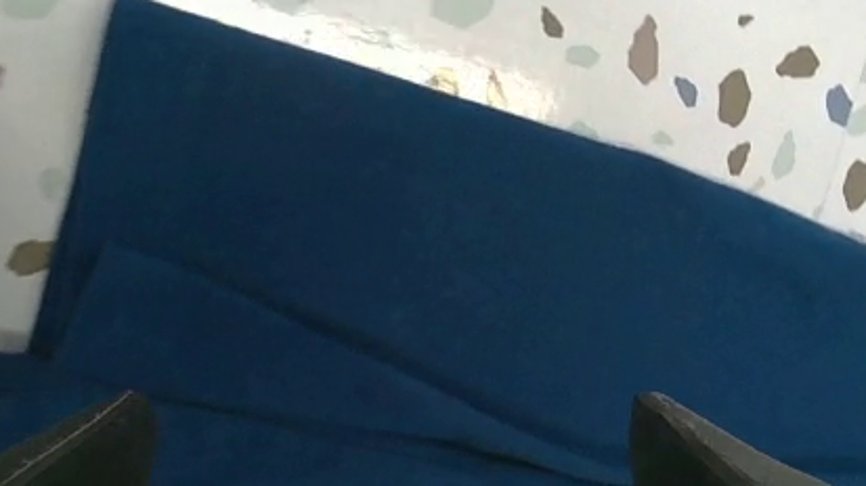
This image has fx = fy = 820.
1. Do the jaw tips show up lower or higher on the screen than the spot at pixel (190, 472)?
higher
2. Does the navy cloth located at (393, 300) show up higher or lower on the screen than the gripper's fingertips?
higher
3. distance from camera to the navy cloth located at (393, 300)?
24.3cm
